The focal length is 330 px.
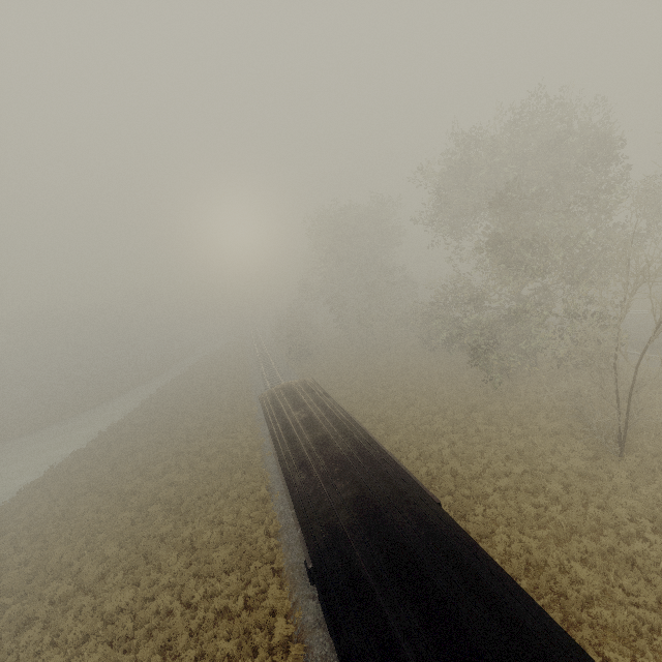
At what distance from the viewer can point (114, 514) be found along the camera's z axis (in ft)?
69.4

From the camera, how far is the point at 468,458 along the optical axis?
692 inches

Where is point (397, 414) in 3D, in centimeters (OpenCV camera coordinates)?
(493, 615, 2445)

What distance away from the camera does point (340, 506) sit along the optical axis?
9.12m

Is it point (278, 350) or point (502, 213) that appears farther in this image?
point (278, 350)

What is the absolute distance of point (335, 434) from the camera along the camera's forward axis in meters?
12.9

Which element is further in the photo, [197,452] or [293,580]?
[197,452]

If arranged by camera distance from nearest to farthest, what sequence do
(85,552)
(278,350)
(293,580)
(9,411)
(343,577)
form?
(343,577) → (293,580) → (85,552) → (278,350) → (9,411)

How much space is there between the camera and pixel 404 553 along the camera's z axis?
721 cm

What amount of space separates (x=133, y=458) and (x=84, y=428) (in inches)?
765

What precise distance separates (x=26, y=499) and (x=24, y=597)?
1358cm

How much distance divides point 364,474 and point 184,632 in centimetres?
951

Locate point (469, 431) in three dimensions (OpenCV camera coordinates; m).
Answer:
(8.27, 6.04, 19.83)

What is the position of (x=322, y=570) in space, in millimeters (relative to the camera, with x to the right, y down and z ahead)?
(-201, 5471, 7562)

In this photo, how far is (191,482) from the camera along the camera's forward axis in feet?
73.5

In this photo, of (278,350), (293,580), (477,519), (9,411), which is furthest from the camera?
(9,411)

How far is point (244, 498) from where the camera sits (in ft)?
64.5

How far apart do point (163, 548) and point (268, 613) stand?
765 cm

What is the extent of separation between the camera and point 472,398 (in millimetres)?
23547

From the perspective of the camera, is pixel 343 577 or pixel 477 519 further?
pixel 477 519

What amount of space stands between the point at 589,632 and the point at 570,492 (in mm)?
5836
